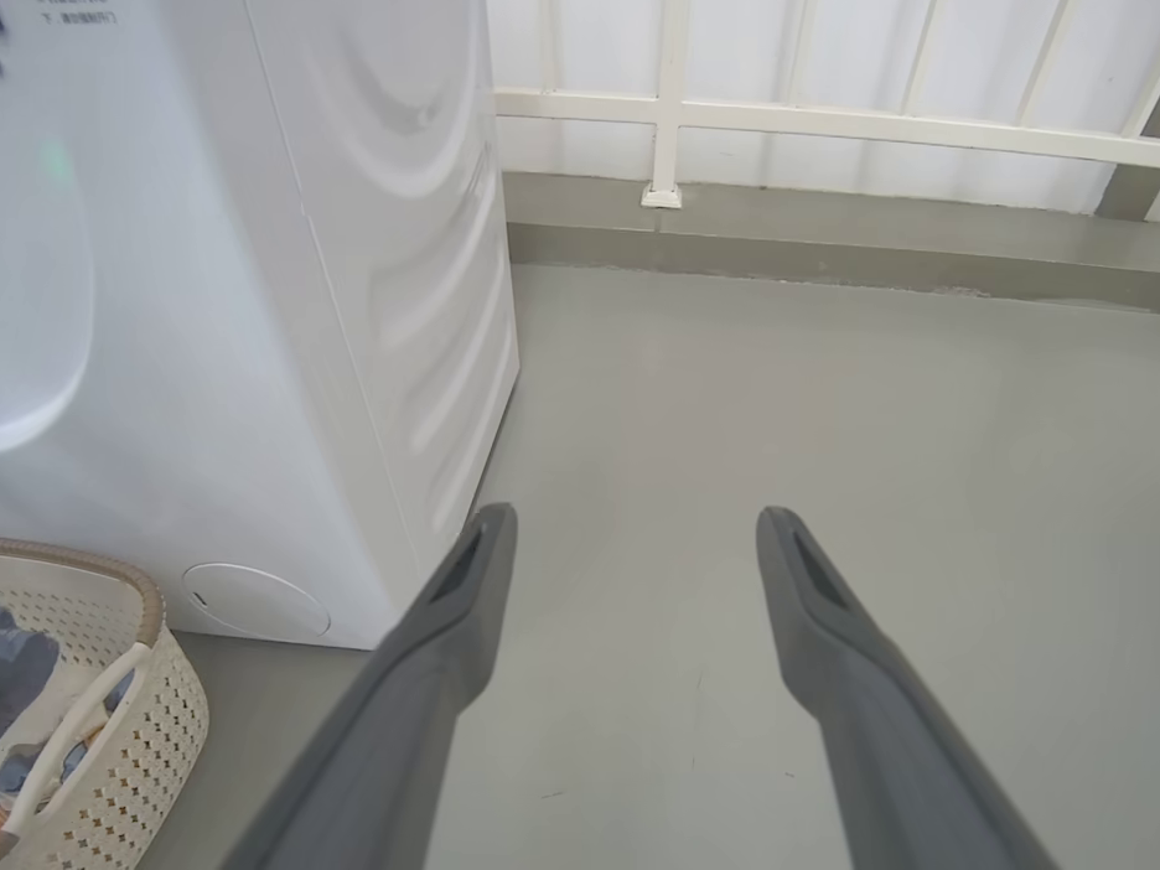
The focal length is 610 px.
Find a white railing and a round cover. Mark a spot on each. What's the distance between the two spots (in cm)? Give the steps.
White railing: at (940, 133), depth ≈ 91.3 cm
Round cover: at (252, 600), depth ≈ 43.1 cm
Difference across the image ≈ 94.9 cm
Depth difference = 91.3 − 43.1 = 48.2 cm
Straight-line distance = √(difference across the image² + depth difference²) = √(94.9² + 48.2²) = 106.4 cm
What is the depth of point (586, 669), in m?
0.47
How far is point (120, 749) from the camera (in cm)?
33.6
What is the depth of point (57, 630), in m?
0.44
